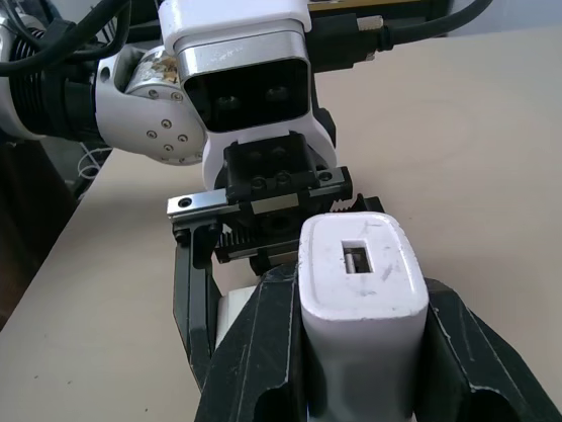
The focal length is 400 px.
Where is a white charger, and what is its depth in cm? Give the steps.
Location: (362, 290)
Opposite edges: (310, 344), (419, 340)
Apparent size = sqrt((419 - 310)^2 + (344 - 340)^2) = 109 px
True size ≈ 1.9 cm
Distance from the camera = focal length * true size / apparent size = 400 * 1.9 / 109 = 7.0 cm
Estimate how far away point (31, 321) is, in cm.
19.7
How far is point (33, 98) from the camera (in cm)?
22.3
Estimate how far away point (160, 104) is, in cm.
22.0
